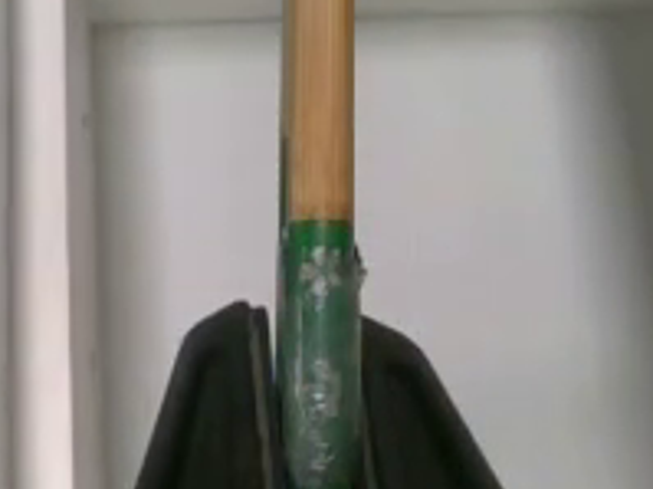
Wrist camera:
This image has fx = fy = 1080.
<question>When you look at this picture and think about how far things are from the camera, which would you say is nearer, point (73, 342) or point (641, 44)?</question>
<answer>point (73, 342)</answer>
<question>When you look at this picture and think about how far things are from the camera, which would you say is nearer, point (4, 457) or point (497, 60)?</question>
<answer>point (4, 457)</answer>
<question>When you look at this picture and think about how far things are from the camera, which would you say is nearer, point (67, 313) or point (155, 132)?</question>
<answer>point (67, 313)</answer>
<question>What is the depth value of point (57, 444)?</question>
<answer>0.32 metres</answer>
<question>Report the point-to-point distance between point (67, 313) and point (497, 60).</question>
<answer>0.28 metres</answer>
